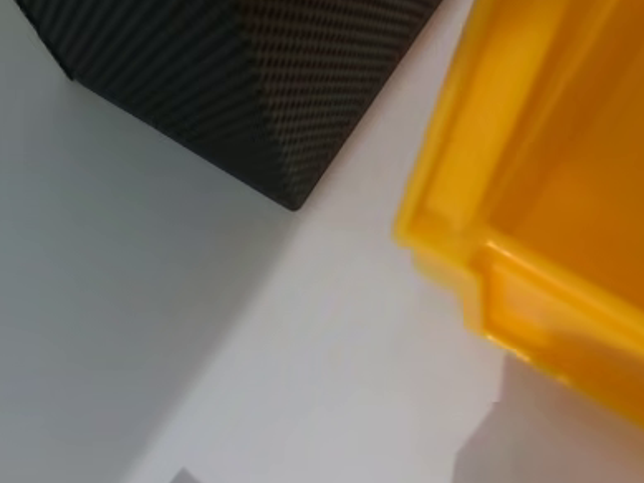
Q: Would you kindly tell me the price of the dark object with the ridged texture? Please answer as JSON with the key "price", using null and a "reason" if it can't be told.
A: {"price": null, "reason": "The photo does not show what the object costs."}
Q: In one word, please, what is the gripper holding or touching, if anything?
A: Nothing
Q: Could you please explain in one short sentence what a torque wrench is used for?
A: A torque wrench is used to tighten bolts or nuts to a specific torque.
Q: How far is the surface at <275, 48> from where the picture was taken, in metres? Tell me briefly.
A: Roughly 0.167 meters.
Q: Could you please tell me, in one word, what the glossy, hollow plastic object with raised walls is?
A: Bin
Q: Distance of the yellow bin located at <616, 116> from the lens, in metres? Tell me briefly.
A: 0.234 meters.
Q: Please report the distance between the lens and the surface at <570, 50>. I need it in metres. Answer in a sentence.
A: The camera is 0.164 meters from the surface at <570, 50>.
